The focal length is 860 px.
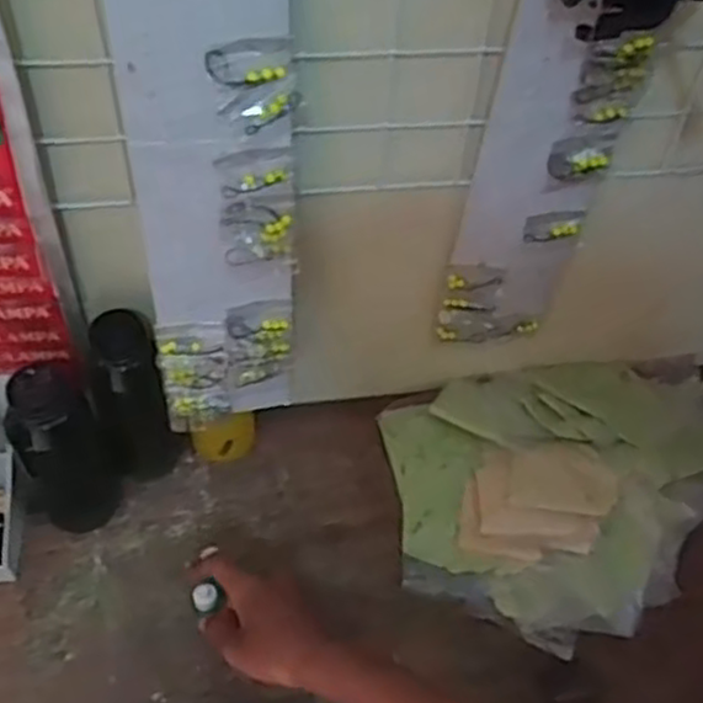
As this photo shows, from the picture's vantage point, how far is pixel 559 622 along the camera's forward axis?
0.727 meters

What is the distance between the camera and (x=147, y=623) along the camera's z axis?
0.726 m

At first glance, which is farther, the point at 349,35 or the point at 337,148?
the point at 337,148

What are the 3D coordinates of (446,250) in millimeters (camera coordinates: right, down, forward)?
(76, -81, 689)

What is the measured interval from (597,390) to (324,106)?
0.414 meters

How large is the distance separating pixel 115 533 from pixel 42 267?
0.271m

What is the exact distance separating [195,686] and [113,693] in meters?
0.062

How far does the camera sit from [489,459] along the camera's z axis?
80.0cm

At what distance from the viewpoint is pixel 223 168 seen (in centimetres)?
53.8

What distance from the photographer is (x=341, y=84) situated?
0.551m

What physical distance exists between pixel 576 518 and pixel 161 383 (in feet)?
1.229

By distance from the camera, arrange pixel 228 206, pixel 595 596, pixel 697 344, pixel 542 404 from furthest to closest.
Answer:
1. pixel 697 344
2. pixel 542 404
3. pixel 595 596
4. pixel 228 206

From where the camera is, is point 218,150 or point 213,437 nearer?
point 218,150

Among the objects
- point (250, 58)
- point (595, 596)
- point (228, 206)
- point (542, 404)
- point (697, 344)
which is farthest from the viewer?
point (697, 344)

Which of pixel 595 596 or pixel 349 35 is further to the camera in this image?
pixel 595 596

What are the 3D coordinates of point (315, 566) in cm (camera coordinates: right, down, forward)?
(-3.0, 18.5, 75.2)

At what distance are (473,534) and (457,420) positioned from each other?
0.116 m

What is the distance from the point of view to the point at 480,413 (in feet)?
2.710

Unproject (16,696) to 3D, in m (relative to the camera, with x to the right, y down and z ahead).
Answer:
(-0.259, 0.267, 0.689)

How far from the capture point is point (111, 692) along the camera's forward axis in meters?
0.693

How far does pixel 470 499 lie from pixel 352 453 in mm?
121

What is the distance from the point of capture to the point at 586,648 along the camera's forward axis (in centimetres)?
71.6

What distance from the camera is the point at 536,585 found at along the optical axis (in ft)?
2.424
